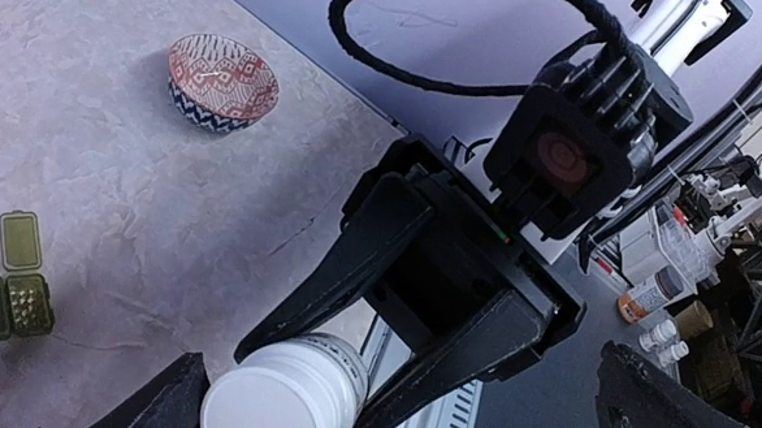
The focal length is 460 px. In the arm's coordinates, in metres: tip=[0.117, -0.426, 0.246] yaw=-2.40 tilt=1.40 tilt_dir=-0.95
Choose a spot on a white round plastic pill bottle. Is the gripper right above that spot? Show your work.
White round plastic pill bottle: pixel (285, 409)
Where the gripper would land: (359, 405)
Error right in the image: about -0.024 m
Error up in the image: about -0.010 m
Image right, in the arm's axes = (cos(yaw), sin(yaw)) = (cos(-2.40), sin(-2.40)) = (-0.737, -0.675)
Image up, in the arm's axes = (-sin(yaw), cos(yaw)) = (0.675, -0.737)
Move = error right * image right + error up * image up = -0.024 * (-0.737, -0.675) + (-0.010) * (0.675, -0.737) = (0.011, 0.024) m
Target = tip + move = (0.117, -0.426) + (0.011, 0.024) = (0.128, -0.402) m
Distance to move = sqrt(0.011^2 + 0.024^2) = 0.026 m
Lined up (within 0.02 m)? 0.026 >= 0.02, so no
